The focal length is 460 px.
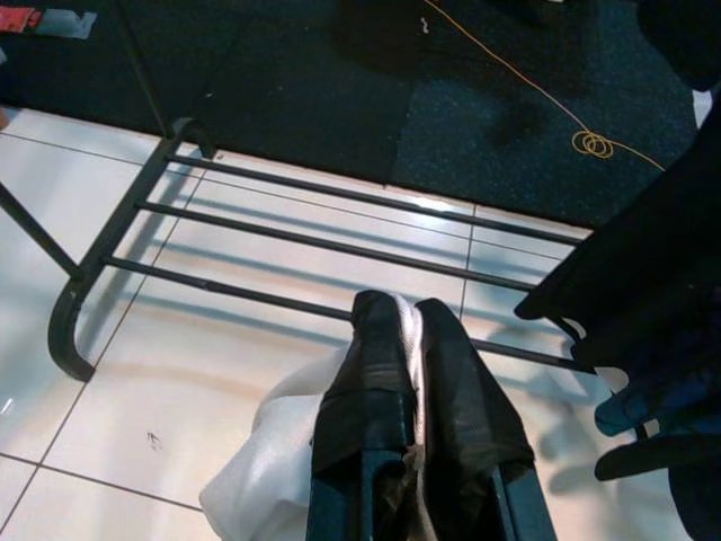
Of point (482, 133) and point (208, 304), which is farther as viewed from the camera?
point (482, 133)

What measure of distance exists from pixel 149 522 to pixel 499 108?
1.02 meters

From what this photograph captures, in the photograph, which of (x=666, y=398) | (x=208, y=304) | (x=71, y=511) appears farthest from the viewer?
(x=208, y=304)

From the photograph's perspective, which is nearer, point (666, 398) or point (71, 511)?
point (666, 398)

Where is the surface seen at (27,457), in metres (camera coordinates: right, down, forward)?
(-0.446, 0.259, 0.617)

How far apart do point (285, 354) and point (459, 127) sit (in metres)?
0.63

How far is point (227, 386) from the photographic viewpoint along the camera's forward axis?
0.68 m

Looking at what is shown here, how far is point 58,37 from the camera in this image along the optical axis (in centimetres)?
108.1

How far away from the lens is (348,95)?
3.412ft

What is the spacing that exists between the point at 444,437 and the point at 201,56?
1.20m

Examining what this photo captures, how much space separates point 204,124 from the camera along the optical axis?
0.96 metres

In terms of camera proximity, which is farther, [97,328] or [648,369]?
[97,328]

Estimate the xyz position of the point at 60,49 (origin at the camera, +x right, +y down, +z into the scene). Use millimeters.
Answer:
(-692, -501, 1061)

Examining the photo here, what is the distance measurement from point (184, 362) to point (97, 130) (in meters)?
0.57

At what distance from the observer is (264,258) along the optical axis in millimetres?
806

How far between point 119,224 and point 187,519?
0.46m

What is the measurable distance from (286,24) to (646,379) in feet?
3.72

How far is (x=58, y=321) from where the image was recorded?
65.2 centimetres

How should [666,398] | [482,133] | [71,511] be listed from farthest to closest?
1. [482,133]
2. [71,511]
3. [666,398]

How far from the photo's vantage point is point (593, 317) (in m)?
0.49

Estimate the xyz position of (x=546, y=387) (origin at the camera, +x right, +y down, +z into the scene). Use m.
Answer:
(0.296, 0.192, 0.715)

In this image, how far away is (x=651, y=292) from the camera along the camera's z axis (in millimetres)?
413

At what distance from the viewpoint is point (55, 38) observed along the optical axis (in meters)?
1.08
